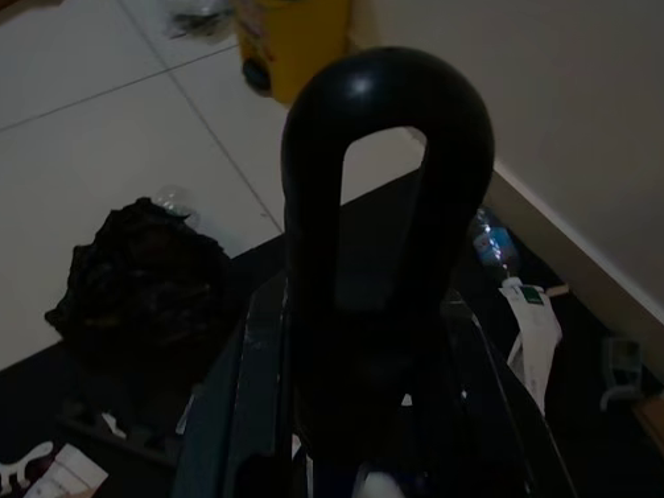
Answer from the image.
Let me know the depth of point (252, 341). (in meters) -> 0.076 m.
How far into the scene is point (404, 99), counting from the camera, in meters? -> 0.063 m.
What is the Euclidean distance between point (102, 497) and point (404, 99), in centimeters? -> 69.4 cm.
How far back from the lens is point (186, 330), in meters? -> 0.656 m.
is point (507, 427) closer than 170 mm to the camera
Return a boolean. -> True
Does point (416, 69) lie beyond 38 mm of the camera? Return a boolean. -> True
